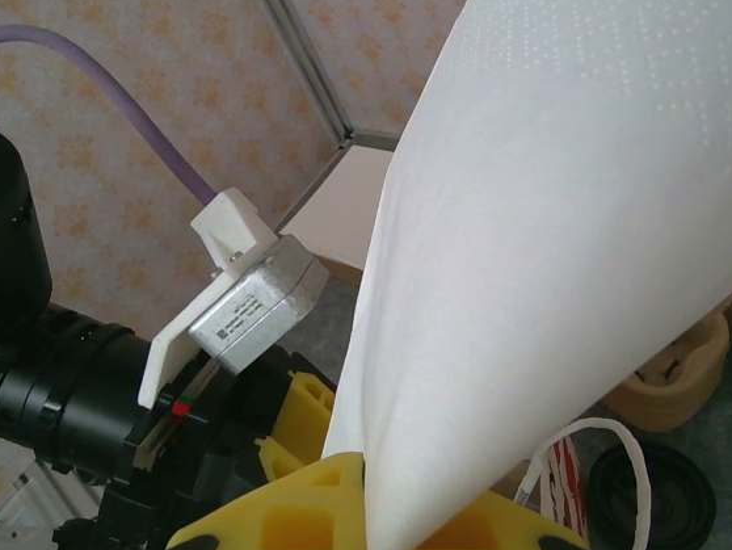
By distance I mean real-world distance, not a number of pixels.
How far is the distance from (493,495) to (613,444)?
1.587 feet

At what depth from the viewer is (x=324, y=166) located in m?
1.052

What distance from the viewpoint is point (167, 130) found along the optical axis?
0.795m

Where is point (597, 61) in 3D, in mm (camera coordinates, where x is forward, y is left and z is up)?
(72, -33, 30)

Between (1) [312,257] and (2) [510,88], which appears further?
(1) [312,257]

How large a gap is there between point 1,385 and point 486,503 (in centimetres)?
19.8

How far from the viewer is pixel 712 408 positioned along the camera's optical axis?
1.534 feet

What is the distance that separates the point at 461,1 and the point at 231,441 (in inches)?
25.99

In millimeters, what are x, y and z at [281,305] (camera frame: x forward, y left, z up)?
(176, 29, -10)

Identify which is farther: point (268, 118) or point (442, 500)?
point (268, 118)

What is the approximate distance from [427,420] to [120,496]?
5.95 inches

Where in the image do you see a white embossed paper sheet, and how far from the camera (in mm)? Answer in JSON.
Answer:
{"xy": [581, 197], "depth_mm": 68}

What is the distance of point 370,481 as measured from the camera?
72 mm

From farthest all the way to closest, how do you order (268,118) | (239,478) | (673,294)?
(268,118) → (239,478) → (673,294)

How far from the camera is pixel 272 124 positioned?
934mm

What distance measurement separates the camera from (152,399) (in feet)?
0.621

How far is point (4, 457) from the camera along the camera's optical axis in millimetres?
747

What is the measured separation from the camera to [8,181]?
0.546 feet
